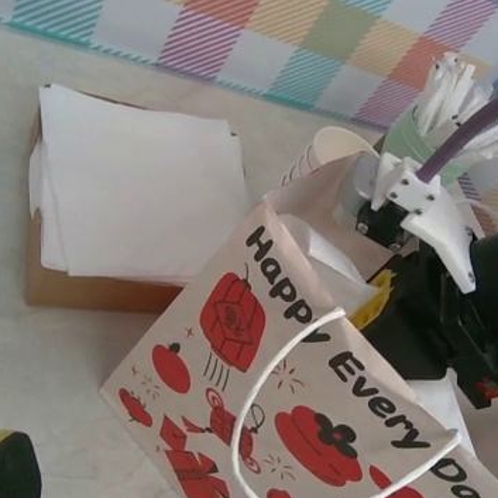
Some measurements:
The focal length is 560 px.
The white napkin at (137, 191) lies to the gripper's left.
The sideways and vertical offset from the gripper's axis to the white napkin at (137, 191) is 5.9 inches to the left and 3.9 inches down.
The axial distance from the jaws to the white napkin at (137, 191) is 15.9 inches.
